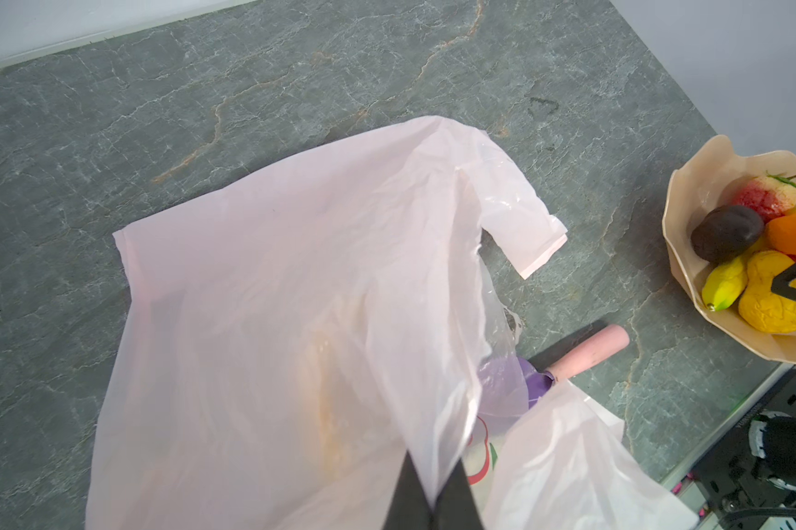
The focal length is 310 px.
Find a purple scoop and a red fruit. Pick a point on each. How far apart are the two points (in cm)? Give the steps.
Purple scoop: pixel (541, 381), depth ~ 30.3 cm
Red fruit: pixel (770, 194), depth ~ 34.4 cm
Difference in the image plane ~ 32.7 cm
Depth difference = 34.4 - 30.3 = 4.1 cm
Total distance = sqrt(difference in the image plane**2 + depth difference**2) = sqrt(32.7**2 + 4.1**2) = 33.0 cm
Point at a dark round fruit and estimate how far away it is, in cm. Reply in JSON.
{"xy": [728, 232], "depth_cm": 34.1}
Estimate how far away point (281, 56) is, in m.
0.38
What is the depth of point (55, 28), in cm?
35.2
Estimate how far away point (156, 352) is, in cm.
27.1
